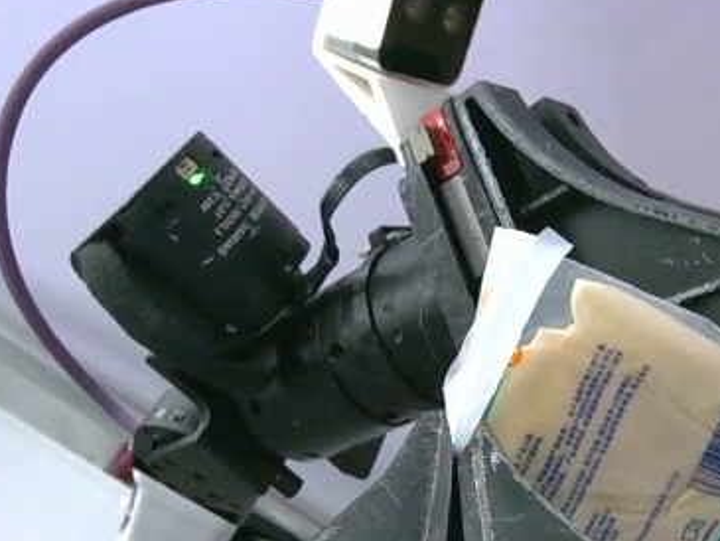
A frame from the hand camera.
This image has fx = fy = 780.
**Question:** What's the depth of the point at 717,139 in this frame (inches)? A rough figure will do.
**Answer:** about 22 inches

**Question:** Work out how far the point at 36,269 is from the camera's viewpoint. In inches, please. A rough figure will do.
**Answer:** about 30 inches

**Question:** Which one is deeper in the image, the point at 148,235 or the point at 502,510?
**Answer:** the point at 148,235

**Question:** In three-dimensional space, how far apart are the point at 717,139 and the point at 444,160 (inches)? A rough figure will do.
**Answer:** about 17 inches

**Question:** Tell me the distance from the viewpoint to the point at 444,160. In inches, please. A rough figure will do.
**Answer:** about 9 inches

**Question:** What's the range from the camera to the point at 40,214 (inches)? A rough figure will do.
**Answer:** about 29 inches

